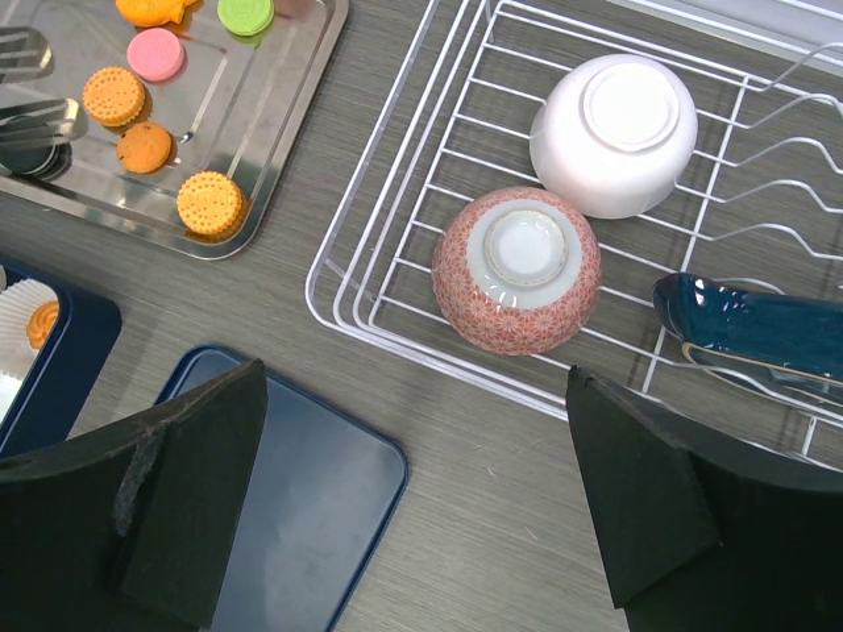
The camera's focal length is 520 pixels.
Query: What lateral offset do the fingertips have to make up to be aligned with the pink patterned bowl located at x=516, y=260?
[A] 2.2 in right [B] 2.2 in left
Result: [A]
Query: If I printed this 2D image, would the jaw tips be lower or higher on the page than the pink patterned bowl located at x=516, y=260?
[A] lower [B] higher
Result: [A]
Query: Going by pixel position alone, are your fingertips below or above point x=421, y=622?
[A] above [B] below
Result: [A]
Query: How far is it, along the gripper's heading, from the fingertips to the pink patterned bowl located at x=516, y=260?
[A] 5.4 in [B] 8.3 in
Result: [A]
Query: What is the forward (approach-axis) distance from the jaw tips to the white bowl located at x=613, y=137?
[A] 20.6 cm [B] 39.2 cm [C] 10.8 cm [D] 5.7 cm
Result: [A]
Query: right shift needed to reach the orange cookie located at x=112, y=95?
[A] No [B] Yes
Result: [A]
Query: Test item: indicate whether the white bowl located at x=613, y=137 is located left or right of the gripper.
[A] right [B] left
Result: [A]
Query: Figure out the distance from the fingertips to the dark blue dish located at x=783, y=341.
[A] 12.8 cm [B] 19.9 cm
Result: [B]
